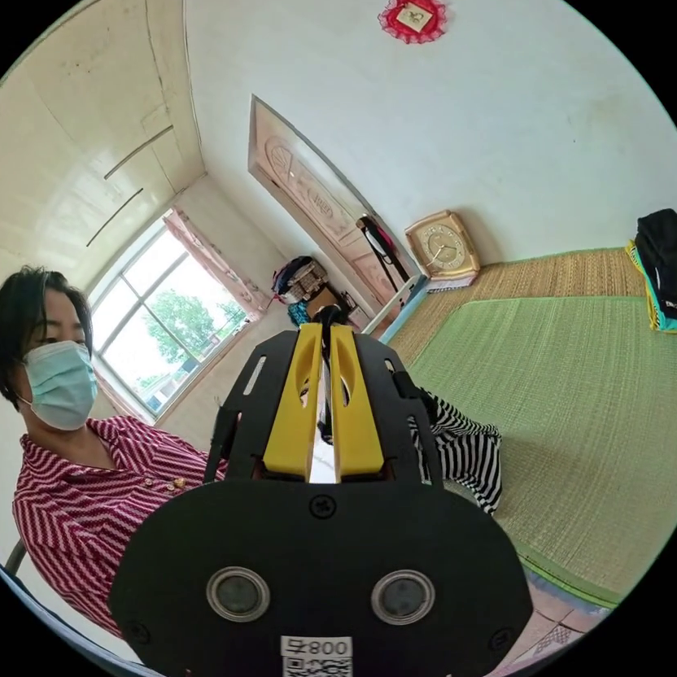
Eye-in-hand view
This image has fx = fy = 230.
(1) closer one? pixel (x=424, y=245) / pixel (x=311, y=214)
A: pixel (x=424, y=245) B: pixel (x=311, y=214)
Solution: A
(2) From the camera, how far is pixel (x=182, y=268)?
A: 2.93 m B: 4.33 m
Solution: A
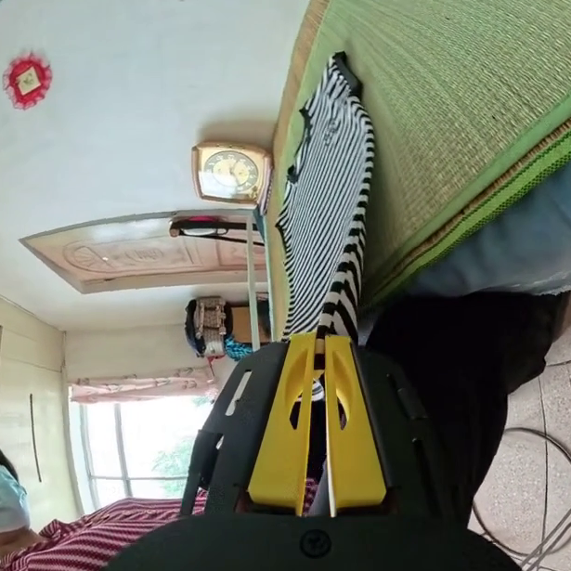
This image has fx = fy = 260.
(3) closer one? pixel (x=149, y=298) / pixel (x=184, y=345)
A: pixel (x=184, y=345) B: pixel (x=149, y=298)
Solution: B
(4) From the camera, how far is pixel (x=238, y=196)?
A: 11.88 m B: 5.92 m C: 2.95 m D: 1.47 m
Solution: D
